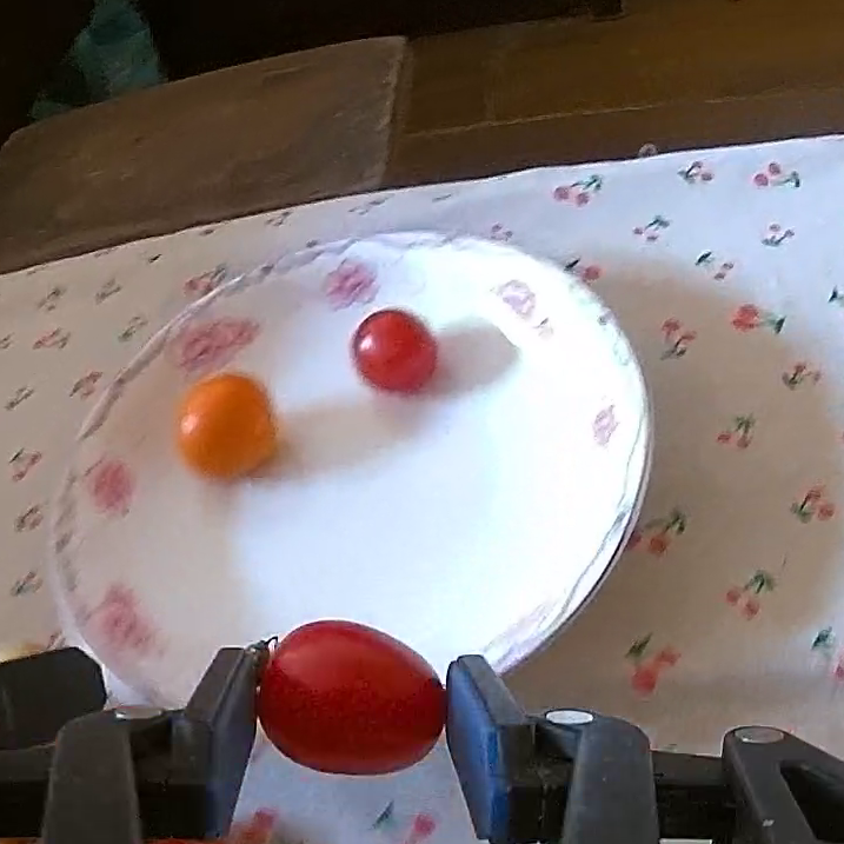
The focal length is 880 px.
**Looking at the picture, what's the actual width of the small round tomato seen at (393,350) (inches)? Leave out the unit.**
1.1

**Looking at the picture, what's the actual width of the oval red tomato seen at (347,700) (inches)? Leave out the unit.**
1.1

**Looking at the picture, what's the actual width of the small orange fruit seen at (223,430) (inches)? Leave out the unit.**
1.3

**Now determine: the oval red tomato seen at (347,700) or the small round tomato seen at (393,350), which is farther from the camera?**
small round tomato

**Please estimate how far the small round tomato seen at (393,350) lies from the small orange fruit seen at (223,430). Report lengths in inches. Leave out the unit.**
2.4

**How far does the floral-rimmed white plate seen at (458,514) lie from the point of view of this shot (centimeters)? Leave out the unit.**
26.2

